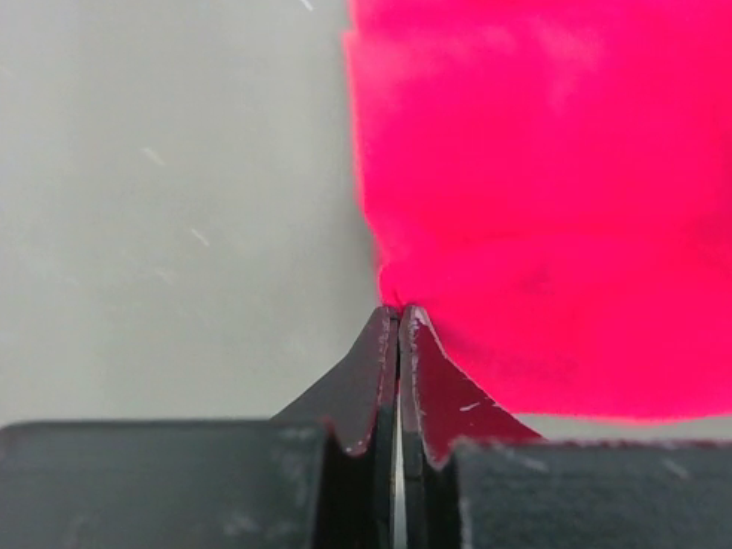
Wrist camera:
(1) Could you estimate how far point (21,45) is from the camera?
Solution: 24.9 cm
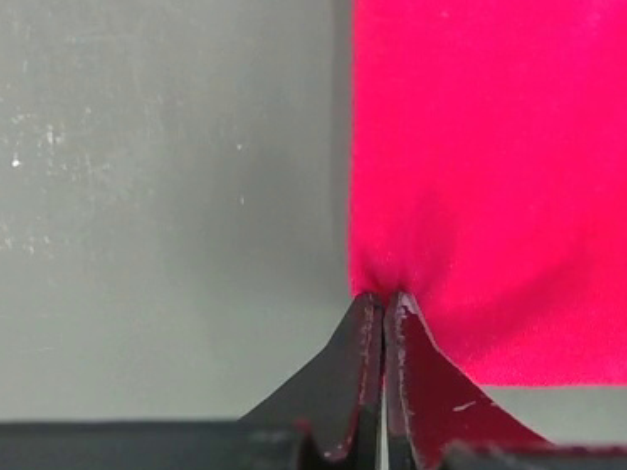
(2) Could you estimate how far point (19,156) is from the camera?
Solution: 14.5 cm
